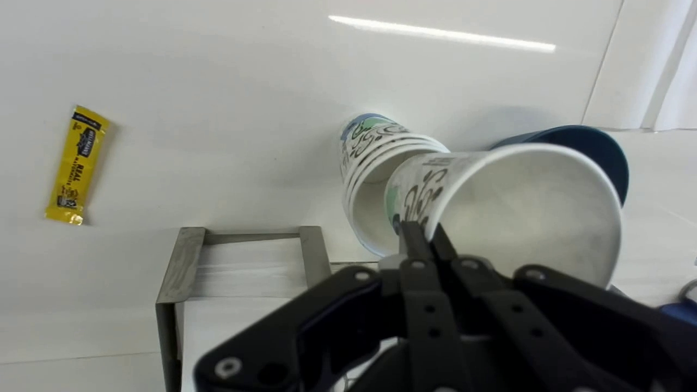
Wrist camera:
[request] What's the range from the camera to the metal napkin holder at (182, 261), in cm? Format: JSON
[reply] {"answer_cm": 34.7}
[request] Which one is less deep in the scene, pixel (99, 165) or the held cup at (528, 212)? Format: JSON
[reply] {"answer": "held cup at (528, 212)"}
[request] What distance separates the held cup at (528, 212) from the metal napkin holder at (182, 261), in cm? Format: JSON
[reply] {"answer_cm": 28.1}
